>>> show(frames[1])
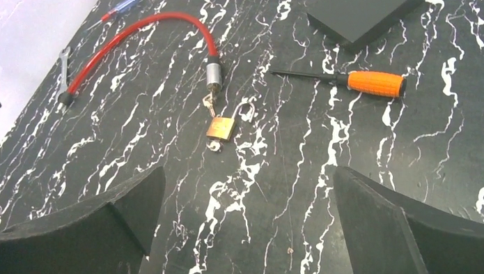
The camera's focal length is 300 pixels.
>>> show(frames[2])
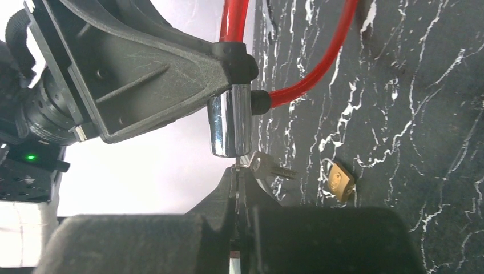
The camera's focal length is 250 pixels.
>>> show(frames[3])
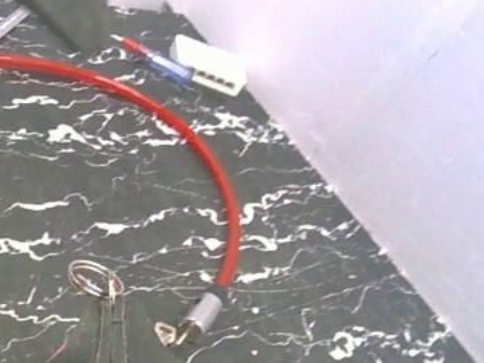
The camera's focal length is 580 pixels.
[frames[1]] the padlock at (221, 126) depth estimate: 17 in.
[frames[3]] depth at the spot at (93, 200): 21 in.
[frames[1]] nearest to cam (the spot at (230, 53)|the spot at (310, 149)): The spot at (310, 149).
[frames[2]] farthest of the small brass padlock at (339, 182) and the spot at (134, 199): The spot at (134, 199).
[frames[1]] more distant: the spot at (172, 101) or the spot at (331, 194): The spot at (172, 101).
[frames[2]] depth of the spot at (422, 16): 8 in.
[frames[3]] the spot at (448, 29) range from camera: 27 in.
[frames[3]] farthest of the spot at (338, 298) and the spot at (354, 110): The spot at (354, 110).
